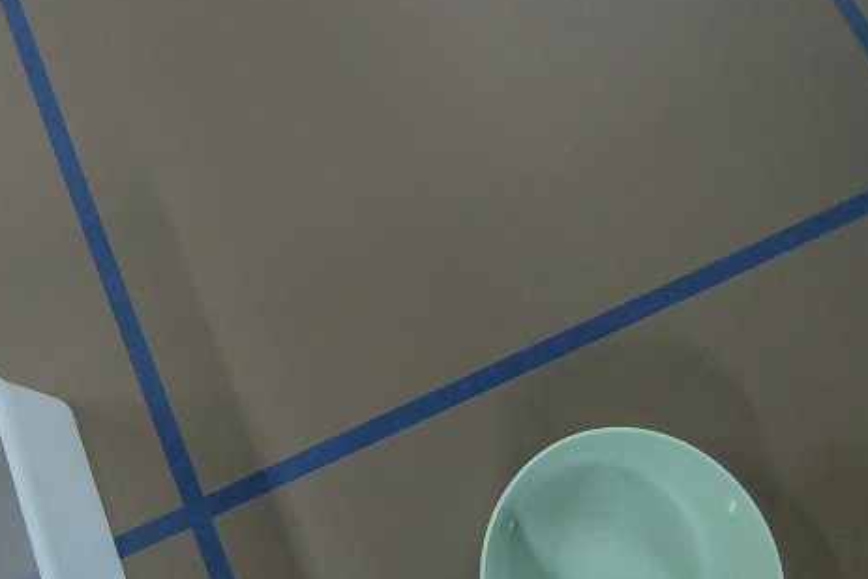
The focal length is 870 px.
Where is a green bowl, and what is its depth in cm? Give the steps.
Location: (621, 521)
Edges: (490, 521), (763, 521)
Apparent size = 763 - 490 = 273 px
True size ≈ 11.2 cm
Distance from the camera = focal length * true size / apparent size = 870 * 11.2 / 273 = 35.7 cm
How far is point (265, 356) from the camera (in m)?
0.415
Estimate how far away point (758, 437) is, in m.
0.397
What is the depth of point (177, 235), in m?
0.433
